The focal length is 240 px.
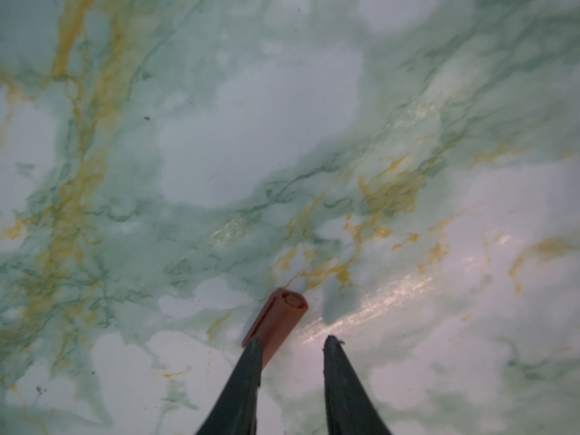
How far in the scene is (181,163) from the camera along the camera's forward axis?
94 mm

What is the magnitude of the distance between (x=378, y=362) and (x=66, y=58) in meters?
0.167

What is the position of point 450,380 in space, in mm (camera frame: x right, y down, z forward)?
(69, 66, 106)

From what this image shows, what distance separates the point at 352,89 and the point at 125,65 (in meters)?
0.081

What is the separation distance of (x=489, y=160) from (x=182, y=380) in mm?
161

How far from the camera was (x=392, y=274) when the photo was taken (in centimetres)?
9.6

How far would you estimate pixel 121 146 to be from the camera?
9.5 cm

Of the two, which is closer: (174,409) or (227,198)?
(227,198)

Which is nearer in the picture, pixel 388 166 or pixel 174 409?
pixel 388 166

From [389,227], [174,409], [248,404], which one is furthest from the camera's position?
[174,409]

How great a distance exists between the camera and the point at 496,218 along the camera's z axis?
86mm

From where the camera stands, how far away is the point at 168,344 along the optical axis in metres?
0.120

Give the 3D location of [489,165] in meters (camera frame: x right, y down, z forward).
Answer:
(0.067, -0.017, 0.081)

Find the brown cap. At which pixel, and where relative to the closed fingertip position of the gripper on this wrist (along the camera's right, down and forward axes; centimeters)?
(282, 320), offset (-0.3, -1.0, 0.2)

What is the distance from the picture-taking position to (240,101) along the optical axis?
85 mm

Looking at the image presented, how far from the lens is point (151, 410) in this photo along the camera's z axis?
0.134 meters

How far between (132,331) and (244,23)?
0.134 meters

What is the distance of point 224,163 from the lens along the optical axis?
92 millimetres
